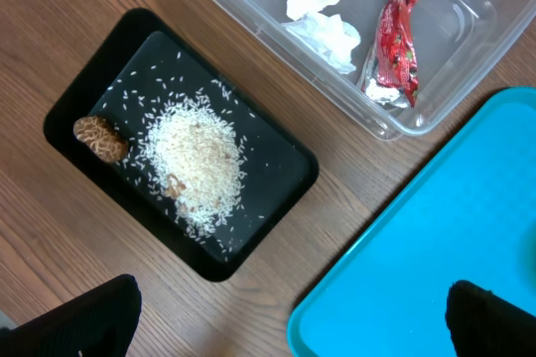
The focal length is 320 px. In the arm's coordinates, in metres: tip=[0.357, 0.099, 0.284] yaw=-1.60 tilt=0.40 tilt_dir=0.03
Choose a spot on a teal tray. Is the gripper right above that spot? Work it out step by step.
Teal tray: at (515, 179)
Where the gripper would land: (300, 194)
Error right in the image ≈ 0.250 m
Error up in the image ≈ 0.019 m
Image right, in the arm's axes = (cos(yaw), sin(yaw)) = (cos(-1.60), sin(-1.60)) = (-0.029, -1.000)
Image up, in the arm's axes = (-sin(yaw), cos(yaw)) = (1.000, -0.029)
Move = error right * image right + error up * image up = 0.250 * (-0.029, -1.000) + 0.019 * (1.000, -0.029) = (0.012, -0.251) m
Goal = tip + move = (0.357, 0.099) + (0.012, -0.251) = (0.369, -0.152) m
Distance to move = sqrt(0.012^2 + (-0.251)^2) = 0.251 m
Lined up (within 0.02 m)? 0.251 >= 0.02, so no
